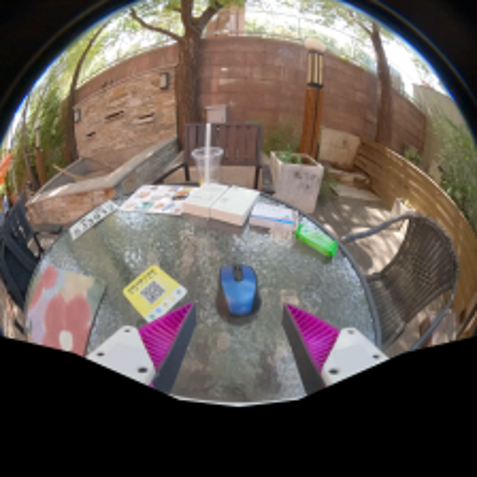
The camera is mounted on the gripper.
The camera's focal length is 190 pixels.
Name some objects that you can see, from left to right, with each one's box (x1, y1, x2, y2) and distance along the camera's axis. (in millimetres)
1. sticker sheet: [119, 185, 196, 215], 479 mm
2. yellow QR code card: [124, 266, 187, 322], 264 mm
3. brown wooden chair: [153, 124, 273, 192], 1001 mm
4. clear plastic cup: [192, 147, 224, 185], 456 mm
5. blue computer mouse: [217, 264, 260, 317], 239 mm
6. white planter: [270, 151, 324, 213], 1576 mm
7. green plastic case: [296, 224, 339, 258], 336 mm

